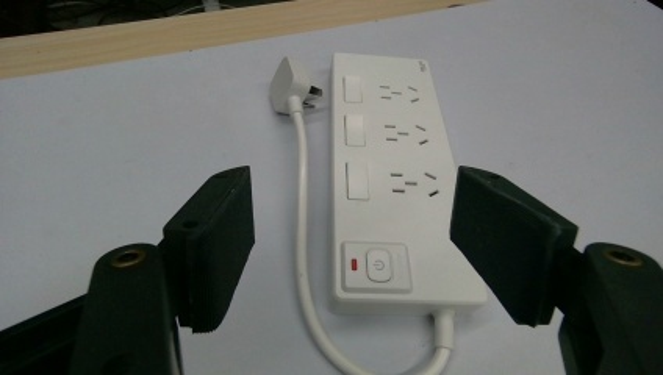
Operator: Please report the distance between the lens and the white power strip at 396,183. Roughly is fine.
Robot: 9 inches
Operator: Need depth of the spot at pixel 523,277 from the camera. Roughly is fine.
Robot: 3 inches
Operator: What's the camera depth reading for the spot at pixel 129,178? Roughly is fine.
Robot: 9 inches
Operator: camera distance: the spot at pixel 499,150 less than the spot at pixel 143,230?
Robot: no
